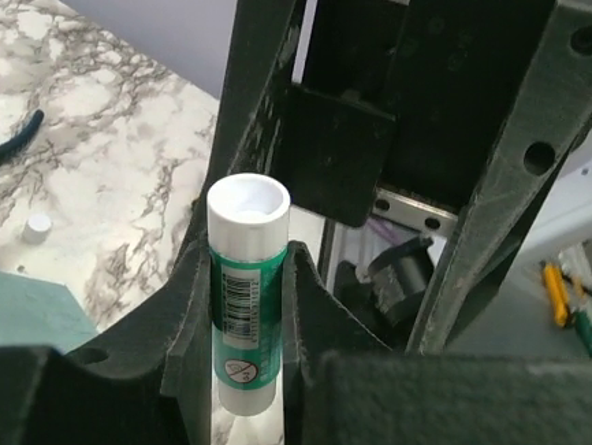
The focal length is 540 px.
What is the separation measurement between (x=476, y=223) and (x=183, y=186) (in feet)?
1.62

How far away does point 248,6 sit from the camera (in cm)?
16.3

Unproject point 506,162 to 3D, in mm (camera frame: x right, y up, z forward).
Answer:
(58, 17, 149)

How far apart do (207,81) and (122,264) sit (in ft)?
1.14

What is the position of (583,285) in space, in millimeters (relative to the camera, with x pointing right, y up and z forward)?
(540, -117, 1031)

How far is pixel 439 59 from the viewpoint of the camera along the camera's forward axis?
0.17 meters

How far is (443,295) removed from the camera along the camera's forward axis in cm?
14.5

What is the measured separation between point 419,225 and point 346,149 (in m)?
0.04

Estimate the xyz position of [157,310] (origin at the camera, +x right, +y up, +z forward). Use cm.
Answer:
(-2.5, -1.5, 9.6)

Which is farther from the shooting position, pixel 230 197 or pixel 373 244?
pixel 373 244

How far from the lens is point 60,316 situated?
1.357 feet

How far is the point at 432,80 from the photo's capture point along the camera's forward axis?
17.3cm

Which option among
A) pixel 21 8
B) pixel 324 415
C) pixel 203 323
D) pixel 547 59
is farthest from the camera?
pixel 21 8

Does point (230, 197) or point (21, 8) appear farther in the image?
point (21, 8)

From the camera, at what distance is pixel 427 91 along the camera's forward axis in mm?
176

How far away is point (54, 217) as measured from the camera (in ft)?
1.61

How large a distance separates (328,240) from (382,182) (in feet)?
1.62

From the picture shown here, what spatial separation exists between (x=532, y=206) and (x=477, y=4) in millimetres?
66

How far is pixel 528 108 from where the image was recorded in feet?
0.48

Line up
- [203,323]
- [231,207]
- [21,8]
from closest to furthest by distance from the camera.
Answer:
[203,323]
[231,207]
[21,8]

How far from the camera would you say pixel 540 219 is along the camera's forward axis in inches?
18.40

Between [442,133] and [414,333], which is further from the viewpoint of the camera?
[442,133]

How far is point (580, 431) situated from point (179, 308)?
75 mm
